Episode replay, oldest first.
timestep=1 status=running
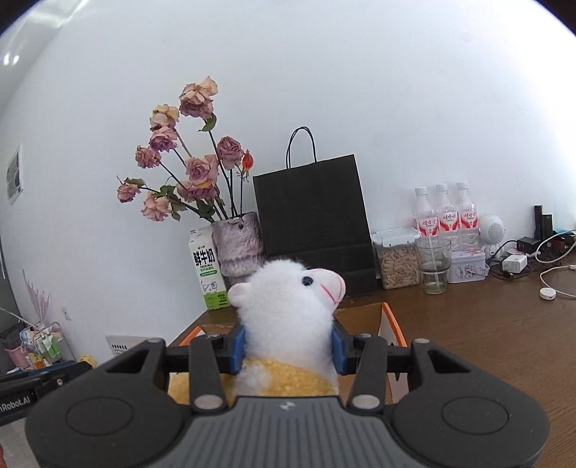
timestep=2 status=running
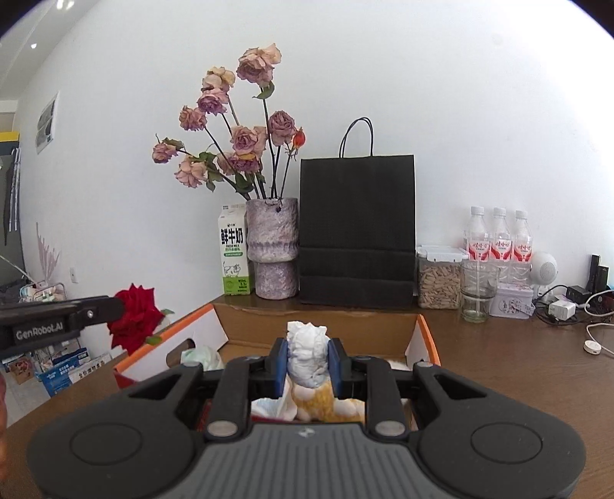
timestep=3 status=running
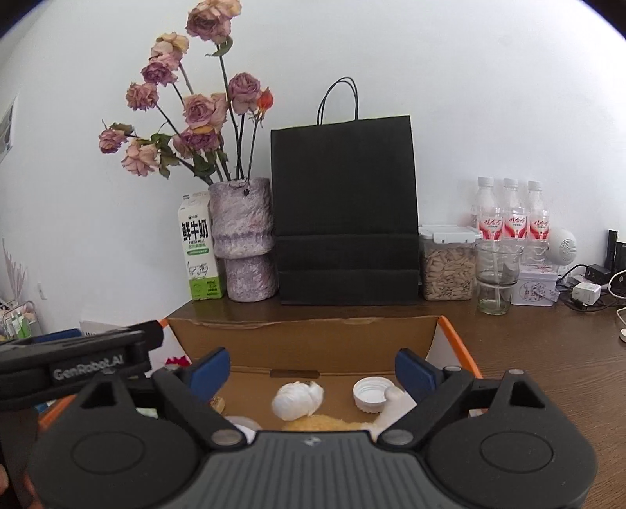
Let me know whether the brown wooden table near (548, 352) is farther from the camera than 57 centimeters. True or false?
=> false
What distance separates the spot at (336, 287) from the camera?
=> 52.1 centimeters
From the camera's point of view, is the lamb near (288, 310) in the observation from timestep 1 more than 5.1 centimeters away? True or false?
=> true
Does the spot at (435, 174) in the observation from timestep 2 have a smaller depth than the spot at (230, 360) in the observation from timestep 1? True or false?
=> false
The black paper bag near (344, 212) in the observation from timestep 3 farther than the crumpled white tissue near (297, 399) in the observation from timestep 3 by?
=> 23.3 centimeters
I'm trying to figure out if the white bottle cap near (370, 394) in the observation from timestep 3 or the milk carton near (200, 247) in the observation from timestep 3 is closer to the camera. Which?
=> the white bottle cap
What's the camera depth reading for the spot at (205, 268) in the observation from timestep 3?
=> 59.6 centimeters
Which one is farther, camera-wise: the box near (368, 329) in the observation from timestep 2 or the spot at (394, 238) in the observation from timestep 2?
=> the spot at (394, 238) in the observation from timestep 2
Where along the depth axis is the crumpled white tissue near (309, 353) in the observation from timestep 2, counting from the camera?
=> 13.0 centimeters
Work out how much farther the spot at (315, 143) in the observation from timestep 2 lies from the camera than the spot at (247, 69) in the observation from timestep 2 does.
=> 28.4 centimeters
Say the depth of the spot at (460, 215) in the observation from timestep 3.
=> 53.5 centimeters
